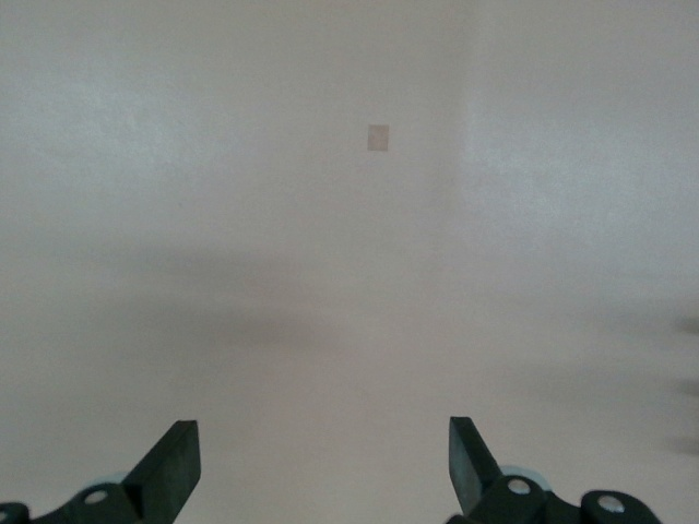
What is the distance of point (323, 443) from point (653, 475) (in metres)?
0.416

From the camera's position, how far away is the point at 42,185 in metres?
0.523

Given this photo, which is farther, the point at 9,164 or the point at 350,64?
the point at 9,164

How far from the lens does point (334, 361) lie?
531 millimetres

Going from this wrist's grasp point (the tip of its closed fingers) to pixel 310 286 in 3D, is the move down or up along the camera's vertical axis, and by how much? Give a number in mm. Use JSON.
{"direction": "up", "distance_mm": 38}

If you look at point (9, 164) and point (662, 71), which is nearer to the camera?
point (662, 71)

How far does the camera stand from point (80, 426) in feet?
1.843

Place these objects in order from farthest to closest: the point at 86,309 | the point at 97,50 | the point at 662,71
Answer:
the point at 86,309 → the point at 97,50 → the point at 662,71

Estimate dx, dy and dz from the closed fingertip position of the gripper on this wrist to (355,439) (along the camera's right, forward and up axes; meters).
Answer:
(0.014, 0.378, -0.160)

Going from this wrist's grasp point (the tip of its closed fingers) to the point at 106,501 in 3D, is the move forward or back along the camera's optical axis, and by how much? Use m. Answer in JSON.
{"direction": "back", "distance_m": 0.063}

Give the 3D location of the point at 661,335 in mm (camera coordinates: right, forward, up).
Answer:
(370, 503, -83)

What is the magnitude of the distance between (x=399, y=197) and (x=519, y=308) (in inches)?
7.78

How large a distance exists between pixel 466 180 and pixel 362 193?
0.124m

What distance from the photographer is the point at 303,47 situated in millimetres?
485

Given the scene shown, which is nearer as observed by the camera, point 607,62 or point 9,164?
point 607,62

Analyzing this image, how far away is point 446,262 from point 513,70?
0.231 meters

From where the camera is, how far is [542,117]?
480 millimetres

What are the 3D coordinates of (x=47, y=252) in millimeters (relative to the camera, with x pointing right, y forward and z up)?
(-388, 533, 18)

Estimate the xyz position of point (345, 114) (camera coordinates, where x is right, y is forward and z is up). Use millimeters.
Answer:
(-8, 492, 178)

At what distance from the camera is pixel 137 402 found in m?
0.553

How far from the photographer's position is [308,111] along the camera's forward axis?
494mm

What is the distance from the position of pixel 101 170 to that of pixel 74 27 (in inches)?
6.57

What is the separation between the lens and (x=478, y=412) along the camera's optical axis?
52.9 centimetres

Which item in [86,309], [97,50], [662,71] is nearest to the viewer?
[662,71]

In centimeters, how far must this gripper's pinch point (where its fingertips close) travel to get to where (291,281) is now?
36.6

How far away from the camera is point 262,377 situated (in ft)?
1.768

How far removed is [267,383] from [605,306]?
426 mm
